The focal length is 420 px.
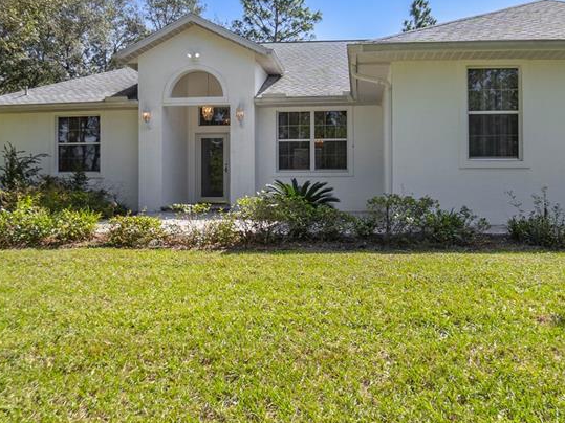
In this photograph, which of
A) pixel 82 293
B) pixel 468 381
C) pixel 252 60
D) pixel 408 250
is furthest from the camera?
pixel 252 60

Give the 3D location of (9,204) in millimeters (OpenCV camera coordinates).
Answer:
(-6395, -286, 12124)

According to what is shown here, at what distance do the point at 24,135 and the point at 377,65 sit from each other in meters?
12.1

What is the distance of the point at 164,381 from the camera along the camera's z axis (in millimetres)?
3478

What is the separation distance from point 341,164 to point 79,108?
8.35 metres

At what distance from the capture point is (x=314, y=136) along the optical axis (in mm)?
12483

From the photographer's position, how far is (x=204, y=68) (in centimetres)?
1243

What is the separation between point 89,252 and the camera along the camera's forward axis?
8141mm

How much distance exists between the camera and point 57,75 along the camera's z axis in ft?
87.5

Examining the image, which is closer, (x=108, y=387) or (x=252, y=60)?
(x=108, y=387)

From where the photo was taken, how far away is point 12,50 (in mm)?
23044

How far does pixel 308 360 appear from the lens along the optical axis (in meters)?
3.53

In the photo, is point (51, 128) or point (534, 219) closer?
point (534, 219)

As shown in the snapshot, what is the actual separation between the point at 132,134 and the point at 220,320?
37.4ft

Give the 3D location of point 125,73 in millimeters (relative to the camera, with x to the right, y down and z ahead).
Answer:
(-5497, -5166, 16759)

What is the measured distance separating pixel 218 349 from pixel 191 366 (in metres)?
0.28

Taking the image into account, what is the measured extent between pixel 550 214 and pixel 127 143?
40.8 ft

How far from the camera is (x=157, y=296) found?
5327 mm

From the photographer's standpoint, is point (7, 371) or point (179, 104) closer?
point (7, 371)

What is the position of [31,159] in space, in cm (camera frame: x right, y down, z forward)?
(-756, -177, 1529)

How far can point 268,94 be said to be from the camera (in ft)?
40.0

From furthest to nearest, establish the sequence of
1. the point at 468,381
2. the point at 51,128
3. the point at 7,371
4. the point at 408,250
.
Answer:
the point at 51,128 → the point at 408,250 → the point at 7,371 → the point at 468,381

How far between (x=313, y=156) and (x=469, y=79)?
5.37 metres
